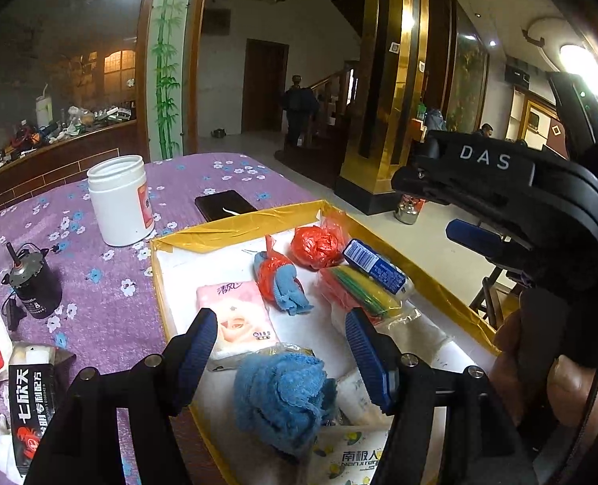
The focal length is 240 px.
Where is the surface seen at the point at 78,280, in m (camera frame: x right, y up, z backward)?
(-0.248, -0.042, -0.190)

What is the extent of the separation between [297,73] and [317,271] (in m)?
4.792

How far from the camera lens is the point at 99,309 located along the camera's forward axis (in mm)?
171

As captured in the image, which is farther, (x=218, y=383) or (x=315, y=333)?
(x=315, y=333)

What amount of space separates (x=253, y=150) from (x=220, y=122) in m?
1.213

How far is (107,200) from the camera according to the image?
0.712 feet

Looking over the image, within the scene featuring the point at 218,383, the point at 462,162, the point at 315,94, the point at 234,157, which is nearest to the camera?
the point at 462,162

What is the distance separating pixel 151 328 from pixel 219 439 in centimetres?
11.4

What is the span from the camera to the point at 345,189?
2146 millimetres

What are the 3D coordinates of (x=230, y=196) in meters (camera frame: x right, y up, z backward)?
(-0.112, 0.077, -0.390)

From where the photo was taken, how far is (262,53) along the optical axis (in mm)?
3341

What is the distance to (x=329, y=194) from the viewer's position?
7.244 feet

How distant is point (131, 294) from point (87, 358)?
0.270 feet

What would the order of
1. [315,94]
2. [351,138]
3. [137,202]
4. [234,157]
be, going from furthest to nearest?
[315,94] → [351,138] → [234,157] → [137,202]

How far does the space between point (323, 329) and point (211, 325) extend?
0.414ft

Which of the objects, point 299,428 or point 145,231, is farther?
point 145,231

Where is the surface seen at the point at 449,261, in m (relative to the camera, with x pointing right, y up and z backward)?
(1.178, -0.136, -1.647)

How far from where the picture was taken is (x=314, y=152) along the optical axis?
2913 mm

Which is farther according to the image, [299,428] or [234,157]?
[234,157]

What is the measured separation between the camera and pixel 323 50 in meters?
3.642

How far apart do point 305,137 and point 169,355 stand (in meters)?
3.178

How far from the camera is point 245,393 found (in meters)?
0.104

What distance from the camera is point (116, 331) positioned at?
160mm
